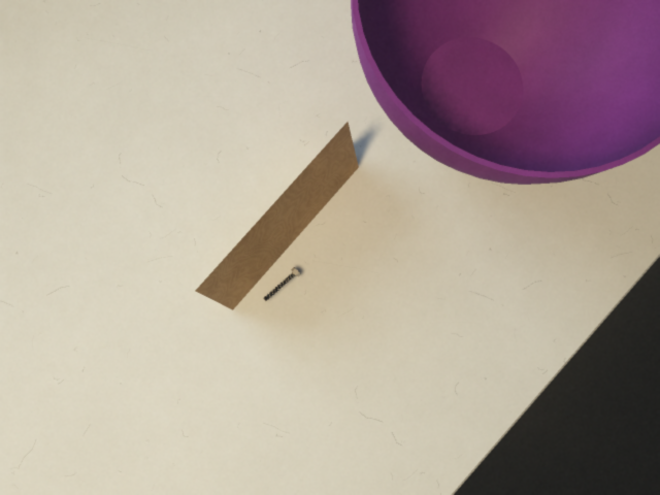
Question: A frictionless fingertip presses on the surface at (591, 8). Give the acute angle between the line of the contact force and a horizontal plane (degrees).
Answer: 35

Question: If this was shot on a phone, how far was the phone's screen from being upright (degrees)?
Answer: 82

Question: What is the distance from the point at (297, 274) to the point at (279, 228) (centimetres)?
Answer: 4

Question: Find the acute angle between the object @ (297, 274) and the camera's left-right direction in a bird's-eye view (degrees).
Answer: 42

